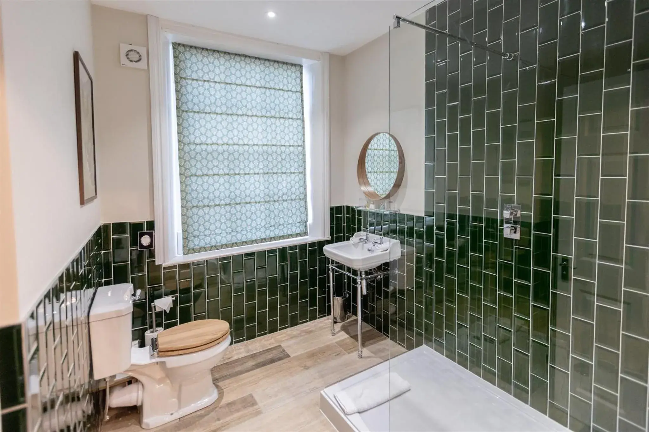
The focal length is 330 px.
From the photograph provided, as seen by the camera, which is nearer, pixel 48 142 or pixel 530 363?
pixel 48 142

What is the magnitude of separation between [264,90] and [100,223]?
64.4 inches

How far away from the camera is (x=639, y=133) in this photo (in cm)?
143

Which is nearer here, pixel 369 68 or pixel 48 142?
pixel 48 142

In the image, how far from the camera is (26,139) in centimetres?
90

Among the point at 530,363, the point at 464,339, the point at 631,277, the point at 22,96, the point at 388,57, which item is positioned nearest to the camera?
the point at 22,96

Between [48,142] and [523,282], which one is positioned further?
[523,282]

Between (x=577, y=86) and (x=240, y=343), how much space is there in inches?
112

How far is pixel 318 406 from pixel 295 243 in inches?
53.2

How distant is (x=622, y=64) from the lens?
57.0 inches

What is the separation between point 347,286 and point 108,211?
213 centimetres

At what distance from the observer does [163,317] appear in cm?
246

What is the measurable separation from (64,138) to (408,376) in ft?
7.30

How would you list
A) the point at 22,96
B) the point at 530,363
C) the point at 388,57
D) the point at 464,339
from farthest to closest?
the point at 388,57 → the point at 464,339 → the point at 530,363 → the point at 22,96

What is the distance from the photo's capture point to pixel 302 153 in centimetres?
310

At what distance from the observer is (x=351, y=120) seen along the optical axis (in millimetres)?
3164

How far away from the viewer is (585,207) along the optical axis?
161cm

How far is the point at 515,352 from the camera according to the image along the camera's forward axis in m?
1.92

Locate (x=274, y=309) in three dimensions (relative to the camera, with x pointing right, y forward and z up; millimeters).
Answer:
(-445, 2936, -833)

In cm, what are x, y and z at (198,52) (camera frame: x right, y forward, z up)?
(-98, 255, 126)

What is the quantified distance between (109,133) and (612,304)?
303 centimetres

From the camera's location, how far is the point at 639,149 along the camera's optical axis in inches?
56.2

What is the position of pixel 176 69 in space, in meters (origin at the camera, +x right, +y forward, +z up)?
(-1.11, 2.47, 1.10)
